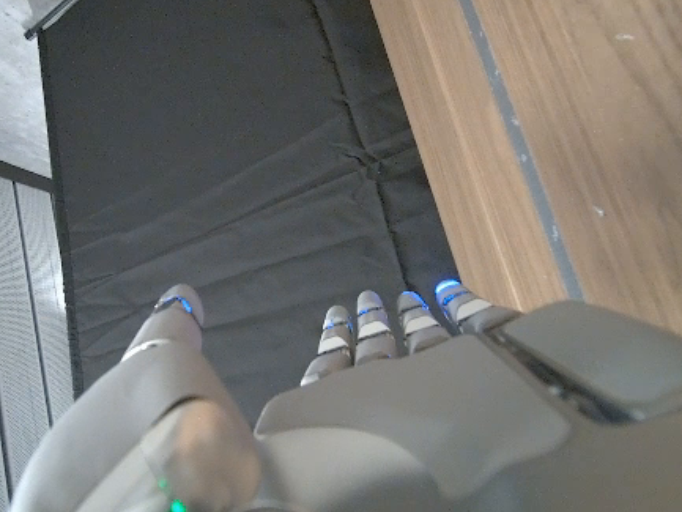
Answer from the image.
Query: The surface at column 125, row 85 and the surface at column 307, row 82: which is further from the camera?
Result: The surface at column 125, row 85.
Query: The surface at column 208, row 128 — depth?
Result: 28.7 inches.
Query: What's the range from the camera to the black curtain at column 230, row 175?
Result: 27.8 inches.
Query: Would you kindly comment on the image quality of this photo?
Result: The image is somewhat soft and grainy, though the main shapes are still clear.
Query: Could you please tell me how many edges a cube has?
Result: A cube has twelve edges.
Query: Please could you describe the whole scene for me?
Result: A grey robotic hand with glowing blue lights on its fingertips reaches in from the bottom of the view. Behind it is a large sheet of creased black fabric, with a brown wood-grain surface crossed by a grey strip on the right. A pale panel and a light grey area can be seen along the left edge.
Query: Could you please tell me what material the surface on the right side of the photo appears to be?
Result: Brown wood or wood-effect material
Query: I need the actual distance from the black curtain at column 230, row 175 to the surface at column 125, row 85, not the on-screen one.
Result: 15.3 inches.
